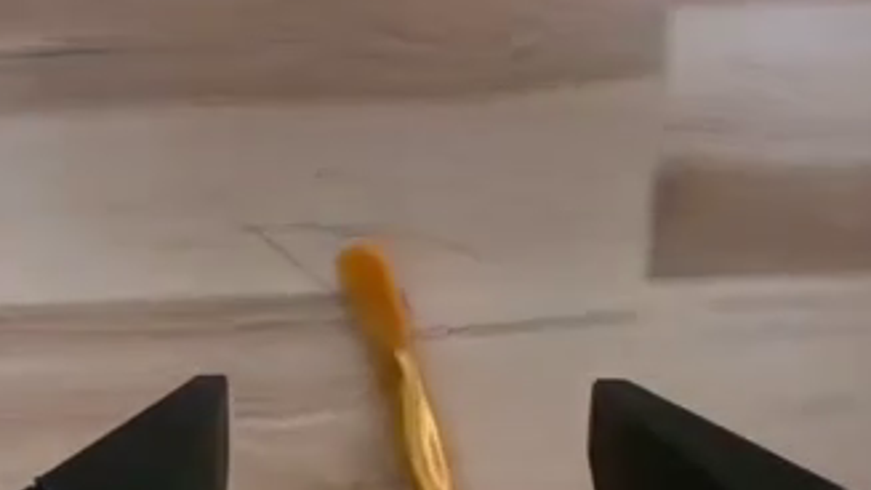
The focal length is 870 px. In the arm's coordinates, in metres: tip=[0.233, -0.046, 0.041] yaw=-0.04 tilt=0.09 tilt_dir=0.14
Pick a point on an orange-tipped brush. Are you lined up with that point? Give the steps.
Orange-tipped brush: pixel (416, 448)
Spot straight below the gripper: (362, 306)
Offset right in the image: about 0.010 m
Offset up in the image: about -0.027 m
Image right, in the arm's axes = (cos(yaw), sin(yaw)) = (cos(-0.04), sin(-0.04)) = (0.999, -0.040)
Image up, in the arm's axes = (-sin(yaw), cos(yaw)) = (0.040, 0.999)
Move = offset right * image right + offset up * image up = 0.010 * (0.999, -0.040) + (-0.027) * (0.040, 0.999) = (0.009, -0.027) m
Goal = tip + move = (0.233, -0.046) + (0.009, -0.027) = (0.242, -0.073) m
Distance to move = sqrt(0.009^2 + (-0.027)^2) = 0.028 m
Lined up (within 0.02 m)? 0.028 >= 0.02, so no
